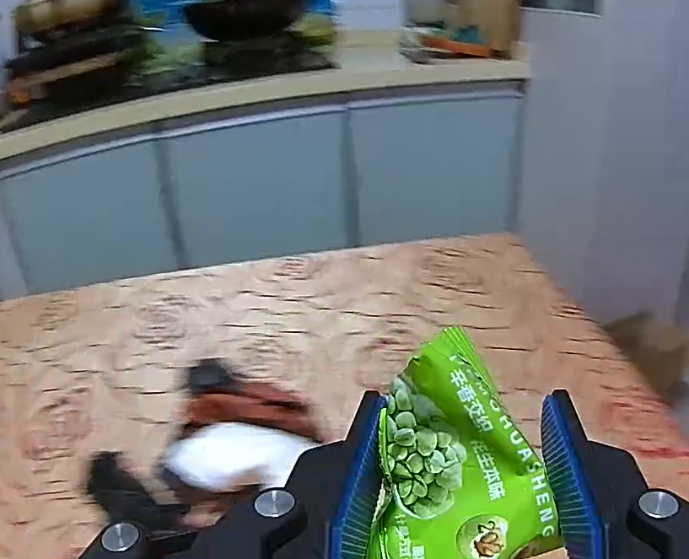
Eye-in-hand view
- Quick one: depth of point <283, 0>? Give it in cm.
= 99.8
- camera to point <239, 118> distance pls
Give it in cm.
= 92.8
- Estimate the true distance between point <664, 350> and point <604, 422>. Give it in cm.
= 83.7
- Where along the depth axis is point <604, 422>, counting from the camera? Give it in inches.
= 11.4
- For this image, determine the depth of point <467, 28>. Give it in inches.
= 42.5
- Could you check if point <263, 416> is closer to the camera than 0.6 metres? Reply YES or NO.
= YES
